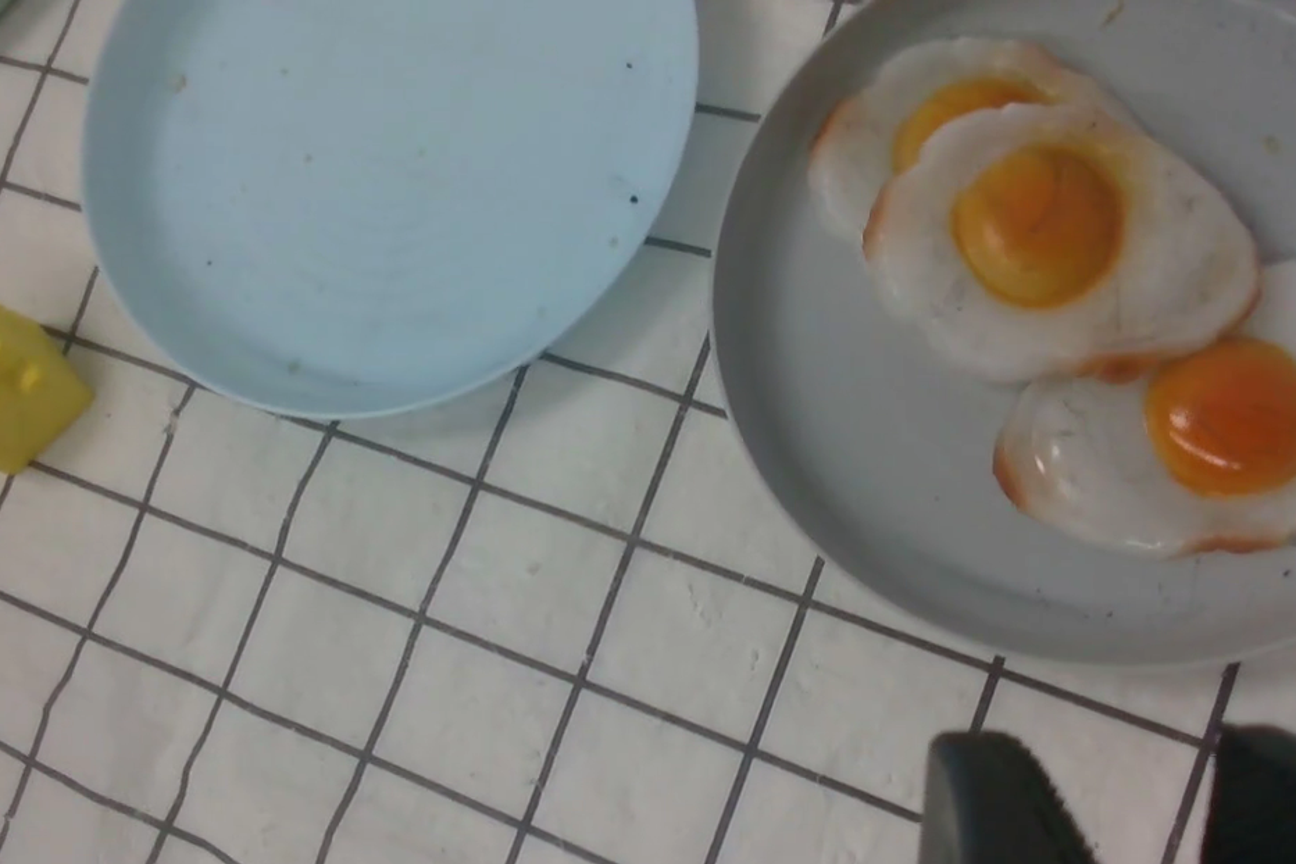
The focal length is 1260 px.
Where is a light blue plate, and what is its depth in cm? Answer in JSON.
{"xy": [382, 168], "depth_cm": 37.2}
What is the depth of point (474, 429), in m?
0.350
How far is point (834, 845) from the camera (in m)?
0.305
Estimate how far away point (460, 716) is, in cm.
33.6
